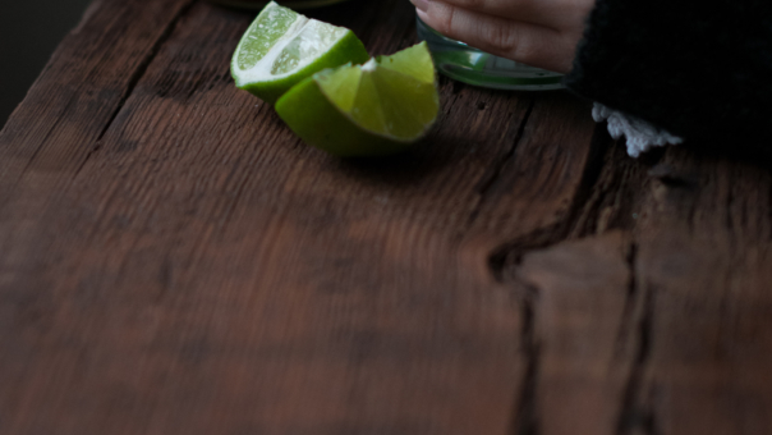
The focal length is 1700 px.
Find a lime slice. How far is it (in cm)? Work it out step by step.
Pixel: (366, 105)
Edge pixels: (284, 122), (437, 88)
Size in the image = √((437 − 284)² + (122 − 88)²) = 157 px
Actual size ≈ 4.6 cm
Depth = focal length × actual size / size in the image = 1700 × 4.6 / 157 = 49.8 cm
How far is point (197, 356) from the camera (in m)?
0.43
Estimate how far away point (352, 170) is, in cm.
50.4
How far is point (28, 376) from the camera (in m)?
0.43
